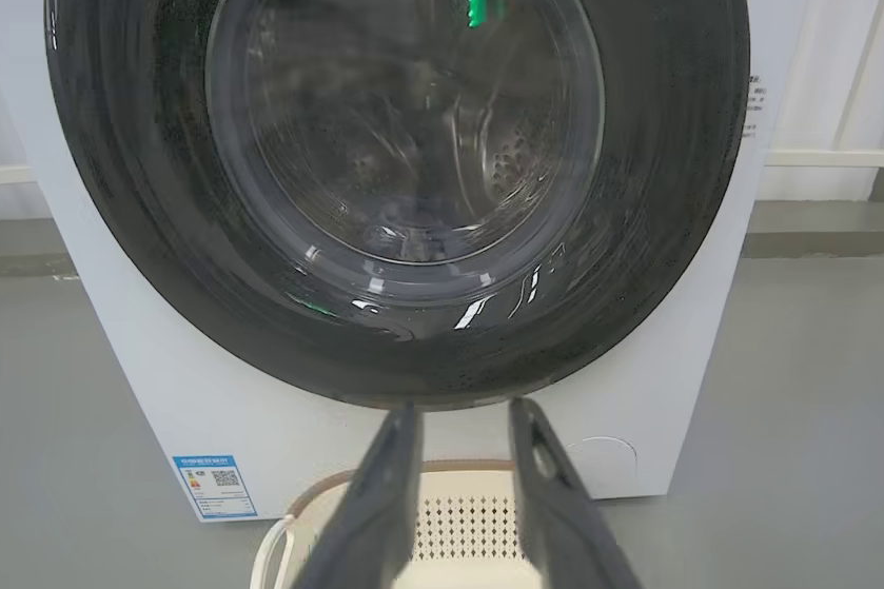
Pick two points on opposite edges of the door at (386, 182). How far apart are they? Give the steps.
True size ≈ 43.6 cm
Opposite edges: (83, 182), (727, 182)
Apparent size = 727 - 83 = 644 px
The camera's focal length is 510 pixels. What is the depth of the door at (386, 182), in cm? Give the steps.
Depth = focal length × true size / apparent size = 510 × 43.6 / 644 = 34.5 cm
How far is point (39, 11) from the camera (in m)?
0.314
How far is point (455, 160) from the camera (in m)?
0.415
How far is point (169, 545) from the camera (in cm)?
60.1
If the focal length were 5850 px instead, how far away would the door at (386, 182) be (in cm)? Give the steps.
Depth = focal length × true size / apparent size = 5850 × 43.6 / 644 = 396.1 cm
